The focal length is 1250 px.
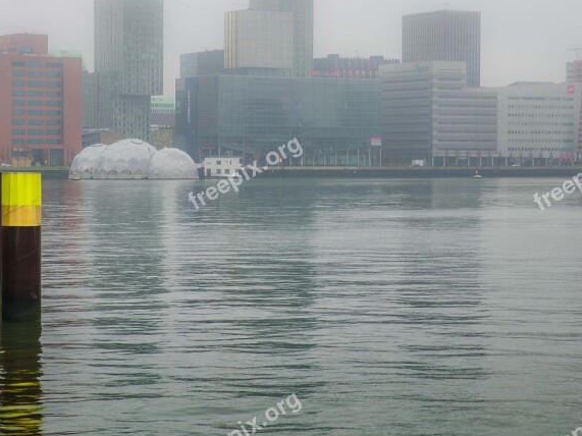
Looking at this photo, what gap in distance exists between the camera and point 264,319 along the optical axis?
26823 mm

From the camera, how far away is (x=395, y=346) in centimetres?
2267

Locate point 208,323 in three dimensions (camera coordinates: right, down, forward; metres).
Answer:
(-1.73, 2.21, 26.18)

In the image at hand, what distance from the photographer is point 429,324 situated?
2597 cm

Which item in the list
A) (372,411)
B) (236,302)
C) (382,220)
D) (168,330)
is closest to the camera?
(372,411)

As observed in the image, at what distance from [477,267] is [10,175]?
72.8 ft

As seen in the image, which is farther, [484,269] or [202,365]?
[484,269]

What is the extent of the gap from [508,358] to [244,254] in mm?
26932

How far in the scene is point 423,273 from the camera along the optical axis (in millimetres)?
39173

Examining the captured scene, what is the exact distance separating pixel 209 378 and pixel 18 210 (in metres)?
5.98

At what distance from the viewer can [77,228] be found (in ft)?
224

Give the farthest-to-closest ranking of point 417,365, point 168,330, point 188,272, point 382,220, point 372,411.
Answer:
1. point 382,220
2. point 188,272
3. point 168,330
4. point 417,365
5. point 372,411

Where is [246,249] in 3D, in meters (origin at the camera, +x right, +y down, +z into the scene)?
(-1.82, 1.26, 50.74)

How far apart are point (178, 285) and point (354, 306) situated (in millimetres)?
7052

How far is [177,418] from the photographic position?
1633 cm

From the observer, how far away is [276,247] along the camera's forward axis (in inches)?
2059

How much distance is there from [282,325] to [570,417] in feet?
33.1

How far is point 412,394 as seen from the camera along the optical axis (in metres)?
17.9

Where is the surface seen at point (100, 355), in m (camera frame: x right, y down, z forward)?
(-3.27, 2.35, 21.44)

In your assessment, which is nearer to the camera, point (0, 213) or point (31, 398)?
point (31, 398)

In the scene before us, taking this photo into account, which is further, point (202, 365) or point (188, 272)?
point (188, 272)

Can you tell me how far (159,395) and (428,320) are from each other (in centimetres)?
1013

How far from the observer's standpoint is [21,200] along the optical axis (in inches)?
906
